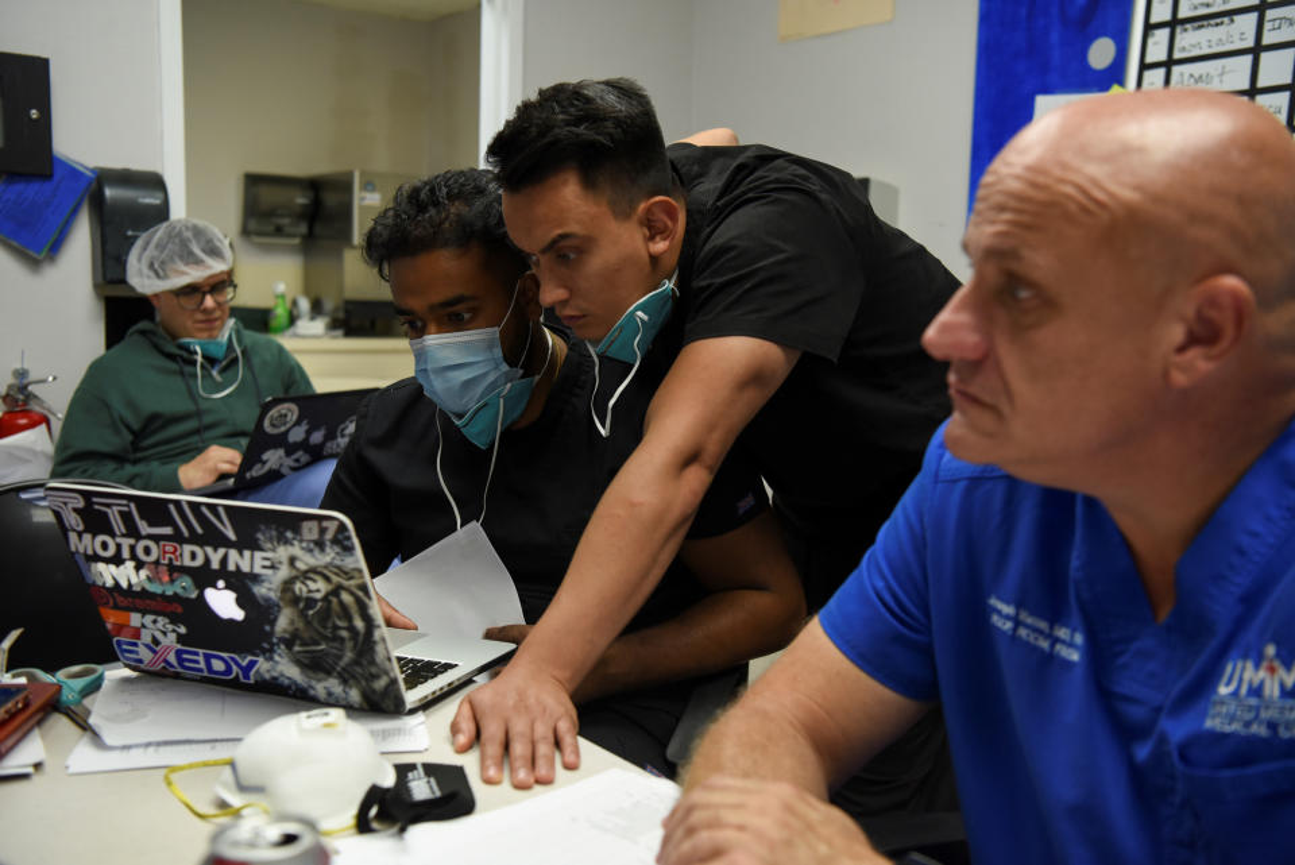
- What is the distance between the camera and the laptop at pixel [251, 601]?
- Depth: 1200 millimeters.
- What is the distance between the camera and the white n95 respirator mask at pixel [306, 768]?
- Depth: 1068 millimeters.
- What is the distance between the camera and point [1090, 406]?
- Depth: 973 millimeters.
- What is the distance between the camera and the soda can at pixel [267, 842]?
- Depth: 910 millimeters.
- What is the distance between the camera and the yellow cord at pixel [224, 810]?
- Depth: 1096 millimeters.
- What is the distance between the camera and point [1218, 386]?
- Depth: 950 millimeters.
